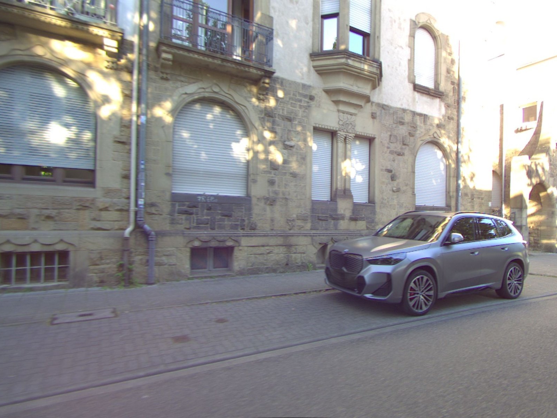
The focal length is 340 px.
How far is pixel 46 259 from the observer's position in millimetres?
6532

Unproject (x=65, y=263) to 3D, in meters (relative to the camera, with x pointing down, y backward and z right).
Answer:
(0.96, -6.48, -3.89)

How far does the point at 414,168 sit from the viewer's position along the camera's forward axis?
1119cm

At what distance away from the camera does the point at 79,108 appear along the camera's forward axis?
22.3 feet

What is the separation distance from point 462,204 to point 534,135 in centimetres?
736

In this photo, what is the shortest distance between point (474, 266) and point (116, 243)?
671cm

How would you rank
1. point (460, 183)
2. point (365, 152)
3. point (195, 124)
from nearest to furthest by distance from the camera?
point (195, 124), point (365, 152), point (460, 183)

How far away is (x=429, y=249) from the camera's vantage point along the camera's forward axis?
5444 millimetres

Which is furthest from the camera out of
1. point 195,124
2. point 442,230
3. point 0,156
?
point 195,124

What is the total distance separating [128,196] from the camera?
22.7 feet

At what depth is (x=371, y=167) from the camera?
1011 centimetres

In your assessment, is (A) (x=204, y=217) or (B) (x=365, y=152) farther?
(B) (x=365, y=152)

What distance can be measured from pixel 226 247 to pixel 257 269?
2.90ft

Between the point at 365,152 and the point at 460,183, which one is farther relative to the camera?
the point at 460,183

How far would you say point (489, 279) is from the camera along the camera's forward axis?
6255 millimetres

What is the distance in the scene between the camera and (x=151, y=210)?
284 inches

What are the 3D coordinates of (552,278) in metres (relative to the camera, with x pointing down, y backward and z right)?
(1.72, -8.45, 7.04)

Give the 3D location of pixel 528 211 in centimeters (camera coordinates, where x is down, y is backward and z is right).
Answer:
(13, -1596, 1206)

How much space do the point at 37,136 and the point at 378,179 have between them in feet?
27.1

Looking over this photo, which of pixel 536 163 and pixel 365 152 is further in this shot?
pixel 536 163

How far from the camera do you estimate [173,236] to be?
7.30m

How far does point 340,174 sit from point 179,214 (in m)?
4.59

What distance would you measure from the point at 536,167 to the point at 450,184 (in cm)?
600
